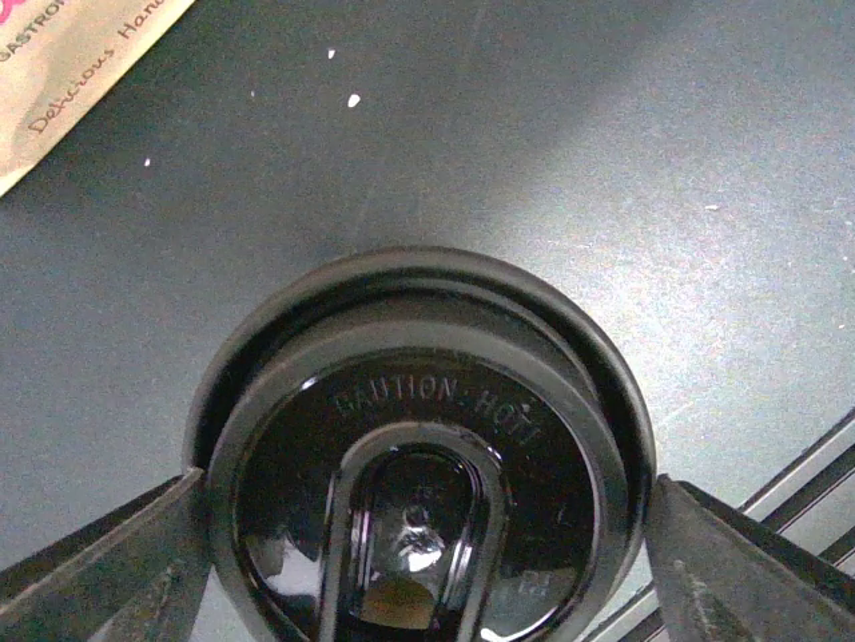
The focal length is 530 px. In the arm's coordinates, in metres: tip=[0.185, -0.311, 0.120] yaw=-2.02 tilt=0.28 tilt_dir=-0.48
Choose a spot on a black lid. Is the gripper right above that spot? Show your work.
Black lid: at (428, 401)
Going straight down, the gripper lands at: (432, 505)
Offset right in the picture ≈ 0.000 m
Offset up in the picture ≈ 0.022 m
Picture right, in the arm's axes = (cos(yaw), sin(yaw)) = (cos(-2.02), sin(-2.02)) = (-0.434, -0.901)
Picture up, in the arm's axes = (-sin(yaw), cos(yaw)) = (0.901, -0.434)
Move = offset right × picture right + offset up × picture up = 0.000 × (-0.434, -0.901) + 0.022 × (0.901, -0.434) = (0.020, -0.010) m
New position = tip + move = (0.185, -0.311) + (0.020, -0.010) = (0.205, -0.321) m
Distance to move = √(0.020² + (-0.010)²) = 0.022 m
Lined up (within 0.02 m)? 0.022 ≥ 0.02, so no
